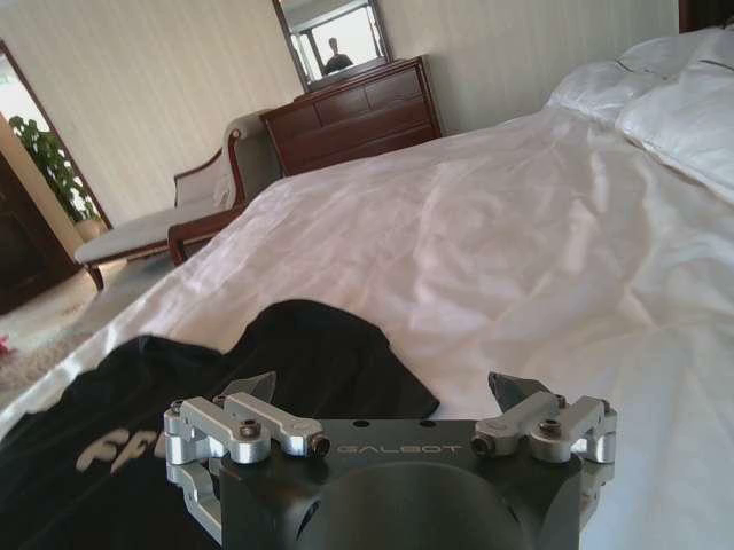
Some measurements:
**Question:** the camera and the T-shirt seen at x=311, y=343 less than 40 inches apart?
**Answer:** yes

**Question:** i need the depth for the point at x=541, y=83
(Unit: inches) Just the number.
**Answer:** 121.5

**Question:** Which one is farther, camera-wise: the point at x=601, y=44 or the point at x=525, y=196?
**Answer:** point at x=601, y=44

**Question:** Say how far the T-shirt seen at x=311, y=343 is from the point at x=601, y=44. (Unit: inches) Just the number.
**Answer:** 130.3

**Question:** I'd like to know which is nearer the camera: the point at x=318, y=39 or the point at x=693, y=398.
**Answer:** point at x=693, y=398

